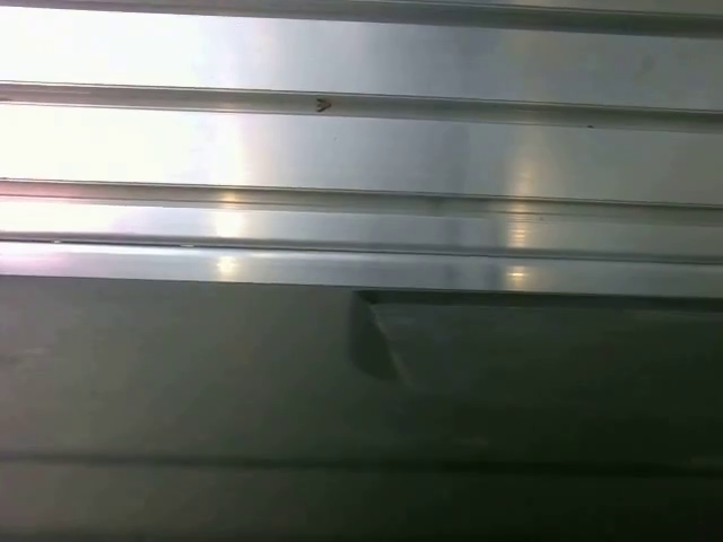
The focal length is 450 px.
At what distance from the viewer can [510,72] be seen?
18.7 centimetres

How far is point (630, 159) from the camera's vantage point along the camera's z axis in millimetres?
198

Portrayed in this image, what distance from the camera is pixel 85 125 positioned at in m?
0.19

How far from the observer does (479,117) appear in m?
0.19

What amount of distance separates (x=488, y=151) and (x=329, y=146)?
0.229 feet

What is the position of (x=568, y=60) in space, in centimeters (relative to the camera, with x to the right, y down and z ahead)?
(8.9, -9.1, 18.7)

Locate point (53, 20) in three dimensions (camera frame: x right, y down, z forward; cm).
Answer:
(-12.5, -10.5, 18.2)

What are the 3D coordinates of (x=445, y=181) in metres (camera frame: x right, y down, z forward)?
(0.039, -0.042, 0.200)

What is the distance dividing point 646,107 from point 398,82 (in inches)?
4.22

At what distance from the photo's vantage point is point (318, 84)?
0.614 feet

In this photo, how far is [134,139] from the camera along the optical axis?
19.0 centimetres

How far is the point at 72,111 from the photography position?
189 millimetres

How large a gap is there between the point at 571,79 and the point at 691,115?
5.8 centimetres

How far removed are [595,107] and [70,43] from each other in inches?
8.74

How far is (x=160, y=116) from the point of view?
0.19 metres

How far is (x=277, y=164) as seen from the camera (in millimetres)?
194

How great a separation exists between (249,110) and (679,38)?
0.606 ft

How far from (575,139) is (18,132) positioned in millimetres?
240
